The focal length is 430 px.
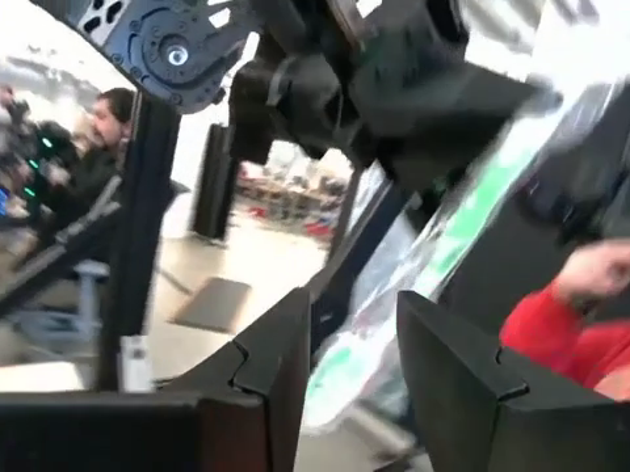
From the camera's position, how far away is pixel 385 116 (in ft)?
0.612

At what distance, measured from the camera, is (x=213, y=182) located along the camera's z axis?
3376mm

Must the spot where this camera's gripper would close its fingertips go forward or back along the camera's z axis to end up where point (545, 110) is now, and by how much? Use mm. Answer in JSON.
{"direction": "forward", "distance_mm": 49}

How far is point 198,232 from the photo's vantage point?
3.444 m

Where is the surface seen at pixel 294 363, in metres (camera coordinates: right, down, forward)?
(-0.004, 0.023, 0.076)

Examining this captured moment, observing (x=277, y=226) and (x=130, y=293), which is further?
(x=277, y=226)

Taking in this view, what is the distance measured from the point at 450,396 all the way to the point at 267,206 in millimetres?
3614

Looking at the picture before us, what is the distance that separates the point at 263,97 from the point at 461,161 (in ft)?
0.419

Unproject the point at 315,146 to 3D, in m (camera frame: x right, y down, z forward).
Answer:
(0.000, -0.052, 0.246)

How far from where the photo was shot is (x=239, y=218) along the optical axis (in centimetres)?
363.9

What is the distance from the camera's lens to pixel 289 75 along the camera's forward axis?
0.245 metres

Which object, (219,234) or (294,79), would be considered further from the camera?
(219,234)

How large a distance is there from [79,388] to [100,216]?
246mm

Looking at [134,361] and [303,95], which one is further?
[134,361]

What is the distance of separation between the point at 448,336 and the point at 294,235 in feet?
11.813

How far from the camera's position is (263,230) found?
12.086 feet

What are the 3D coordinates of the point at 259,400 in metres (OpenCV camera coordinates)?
(-0.007, 0.022, 0.056)

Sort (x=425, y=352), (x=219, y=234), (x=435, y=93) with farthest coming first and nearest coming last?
(x=219, y=234) > (x=435, y=93) > (x=425, y=352)

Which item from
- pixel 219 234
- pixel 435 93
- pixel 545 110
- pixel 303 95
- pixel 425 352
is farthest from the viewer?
pixel 219 234

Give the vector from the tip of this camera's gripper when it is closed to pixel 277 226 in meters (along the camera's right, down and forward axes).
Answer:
(-0.333, -0.104, 3.551)

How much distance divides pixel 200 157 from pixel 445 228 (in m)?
3.353

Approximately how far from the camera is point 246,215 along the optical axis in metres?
3.647

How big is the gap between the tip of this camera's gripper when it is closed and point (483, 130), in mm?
106

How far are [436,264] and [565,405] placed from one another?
0.339ft

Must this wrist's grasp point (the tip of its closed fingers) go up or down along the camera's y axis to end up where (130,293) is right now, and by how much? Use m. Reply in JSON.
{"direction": "down", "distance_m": 0.034}

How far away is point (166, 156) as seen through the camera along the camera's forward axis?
1.262 ft

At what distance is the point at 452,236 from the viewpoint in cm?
15.2
